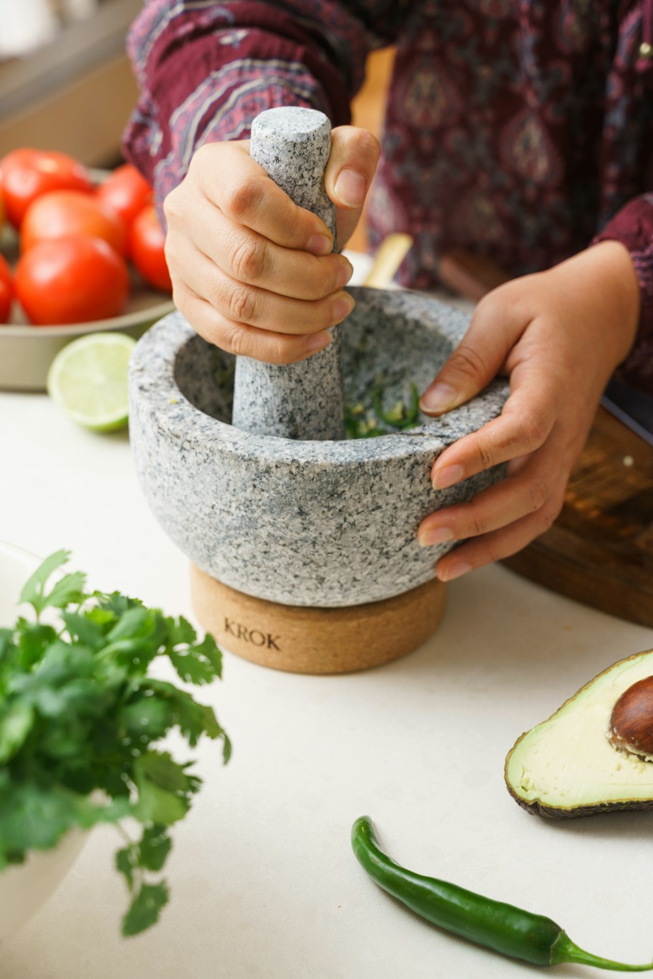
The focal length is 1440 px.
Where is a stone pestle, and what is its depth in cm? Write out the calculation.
Position in the image: (320, 374)
Edges: (291, 435), (297, 107)
Span in pixels = sqrt((297 - 291)**2 + (435 - 107)**2) = 328 px
True span ~ 14.6 cm
Depth = focal length * true span / span in pixels = 1440 * 14.6 / 328 = 64.1 cm
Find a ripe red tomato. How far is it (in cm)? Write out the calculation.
Position in the image: (72, 281)
Edges: (15, 285), (128, 276)
Span in pixels = sqrt((128 - 15)**2 + (285 - 276)**2) = 113 px
True span ~ 6.5 cm
Depth = focal length * true span / span in pixels = 1440 * 6.5 / 113 = 82.8 cm
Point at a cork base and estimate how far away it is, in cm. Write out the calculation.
Position in the image: (317, 627)
Edges: (201, 624), (433, 629)
Span in pixels = sqrt((433 - 201)**2 + (629 - 624)**2) = 232 px
True span ~ 10.6 cm
Depth = focal length * true span / span in pixels = 1440 * 10.6 / 232 = 65.8 cm
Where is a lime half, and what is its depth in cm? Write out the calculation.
Position in the image: (93, 380)
Edges: (90, 428), (97, 333)
Span in pixels = sqrt((97 - 90)**2 + (428 - 333)**2) = 95 px
True span ~ 5.2 cm
Depth = focal length * true span / span in pixels = 1440 * 5.2 / 95 = 78.8 cm
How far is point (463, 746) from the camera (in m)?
0.626
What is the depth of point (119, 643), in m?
0.477
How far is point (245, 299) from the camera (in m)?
0.608
